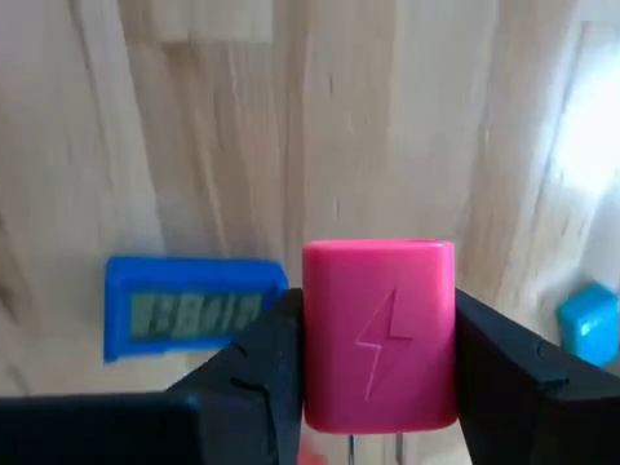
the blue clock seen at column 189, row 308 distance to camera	0.149 meters.
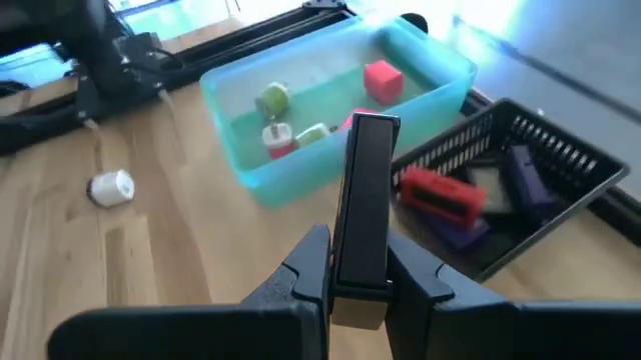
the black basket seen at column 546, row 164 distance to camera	0.283 meters.
